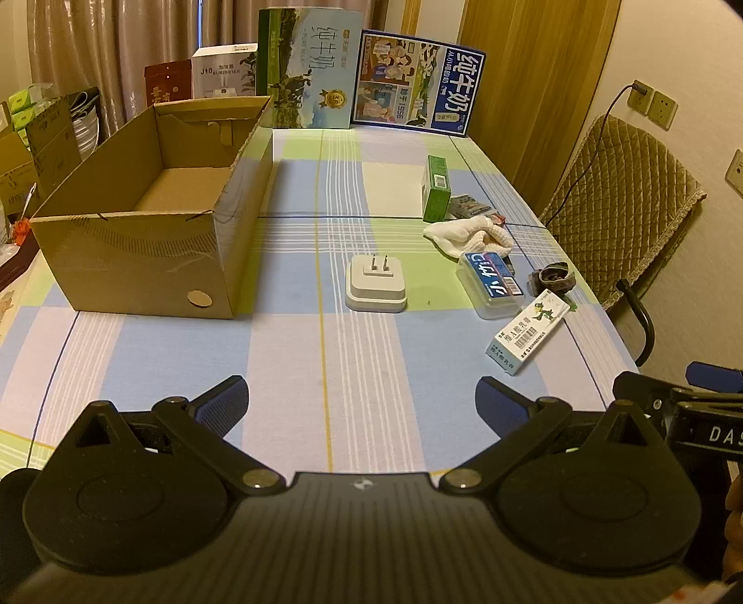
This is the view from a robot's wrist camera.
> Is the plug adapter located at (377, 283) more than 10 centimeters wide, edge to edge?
no
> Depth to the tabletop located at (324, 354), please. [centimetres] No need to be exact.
The depth is 32 centimeters.
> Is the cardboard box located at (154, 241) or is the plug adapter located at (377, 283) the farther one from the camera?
The more distant is the plug adapter.
